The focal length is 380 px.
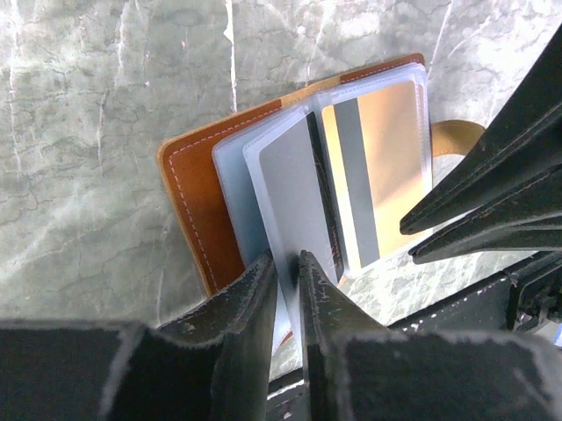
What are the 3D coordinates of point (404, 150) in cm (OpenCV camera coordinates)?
(6.2, -3.0, 18.7)

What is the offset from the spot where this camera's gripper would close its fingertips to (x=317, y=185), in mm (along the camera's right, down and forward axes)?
(13, -29, 16)

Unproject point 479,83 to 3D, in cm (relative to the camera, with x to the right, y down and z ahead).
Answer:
(12.9, -8.3, 23.9)

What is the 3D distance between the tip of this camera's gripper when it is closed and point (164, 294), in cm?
5.4

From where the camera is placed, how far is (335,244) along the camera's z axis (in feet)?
0.605

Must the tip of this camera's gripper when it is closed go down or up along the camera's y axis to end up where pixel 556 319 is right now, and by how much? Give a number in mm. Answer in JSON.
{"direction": "down", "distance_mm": 97}

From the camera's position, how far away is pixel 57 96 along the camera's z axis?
0.405ft

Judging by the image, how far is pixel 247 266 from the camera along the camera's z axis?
0.135 metres

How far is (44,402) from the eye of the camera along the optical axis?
31 mm

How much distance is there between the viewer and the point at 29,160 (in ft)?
0.406

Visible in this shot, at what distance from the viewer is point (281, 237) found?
132 millimetres

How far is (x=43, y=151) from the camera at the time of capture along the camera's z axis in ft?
0.410

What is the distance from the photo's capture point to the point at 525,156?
118 mm

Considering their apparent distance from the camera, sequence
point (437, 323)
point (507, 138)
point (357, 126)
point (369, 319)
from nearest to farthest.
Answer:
point (369, 319), point (507, 138), point (357, 126), point (437, 323)

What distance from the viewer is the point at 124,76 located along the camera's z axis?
0.132 m

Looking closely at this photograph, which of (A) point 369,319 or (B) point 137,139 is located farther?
(B) point 137,139

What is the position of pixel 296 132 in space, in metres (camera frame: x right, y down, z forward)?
(0.006, -0.030, 0.146)

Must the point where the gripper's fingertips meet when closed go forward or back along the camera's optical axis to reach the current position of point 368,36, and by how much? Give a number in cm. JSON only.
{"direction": "forward", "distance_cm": 3.3}

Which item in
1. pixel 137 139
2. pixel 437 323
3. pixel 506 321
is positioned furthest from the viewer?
pixel 506 321

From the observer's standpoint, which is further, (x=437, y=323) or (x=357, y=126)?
(x=437, y=323)

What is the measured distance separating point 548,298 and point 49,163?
16.64 inches

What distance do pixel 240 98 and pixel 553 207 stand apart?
118mm

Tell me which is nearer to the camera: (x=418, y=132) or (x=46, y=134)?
(x=46, y=134)

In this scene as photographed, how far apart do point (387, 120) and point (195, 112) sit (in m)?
0.088

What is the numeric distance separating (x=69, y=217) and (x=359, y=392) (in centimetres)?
13.1

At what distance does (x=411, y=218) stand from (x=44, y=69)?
138mm

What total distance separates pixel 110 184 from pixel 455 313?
0.880 ft
